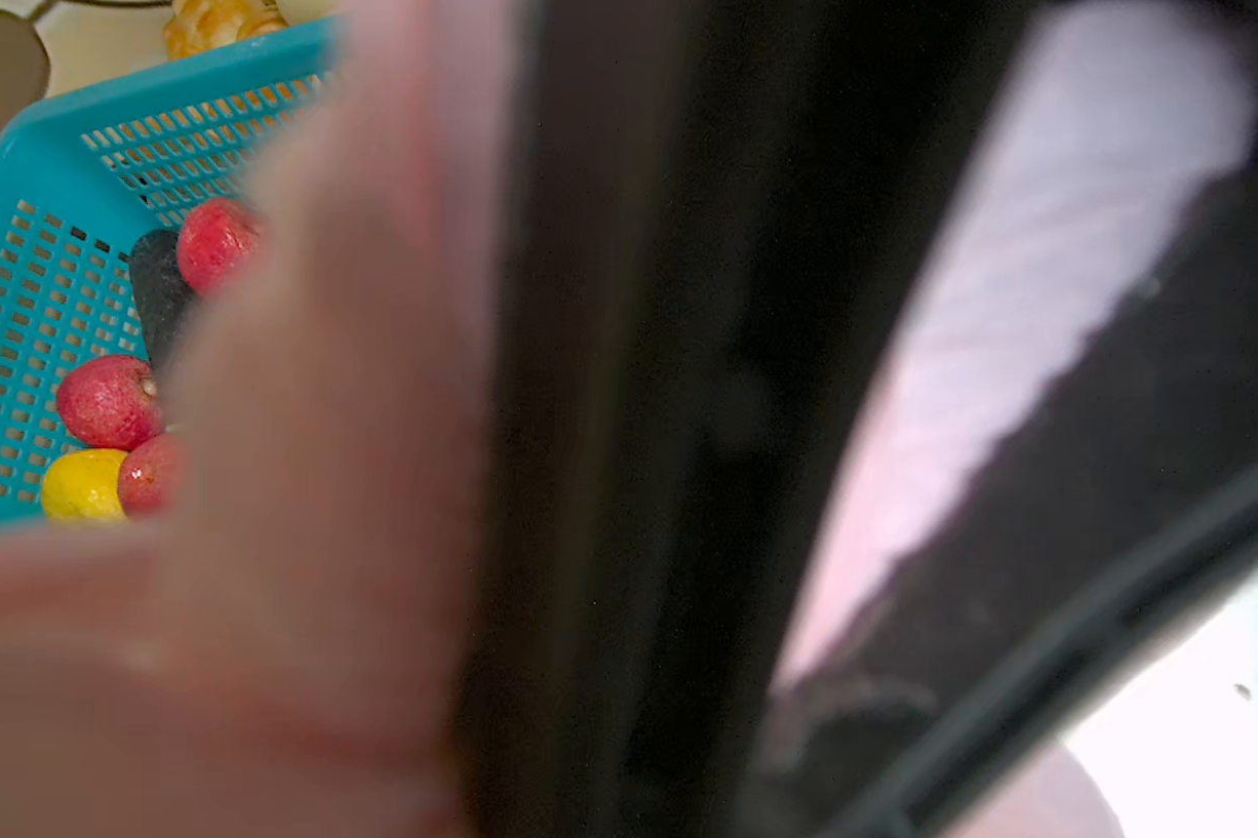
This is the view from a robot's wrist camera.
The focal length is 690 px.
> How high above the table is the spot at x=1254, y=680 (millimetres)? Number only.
0
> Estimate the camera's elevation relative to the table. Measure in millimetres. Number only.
297
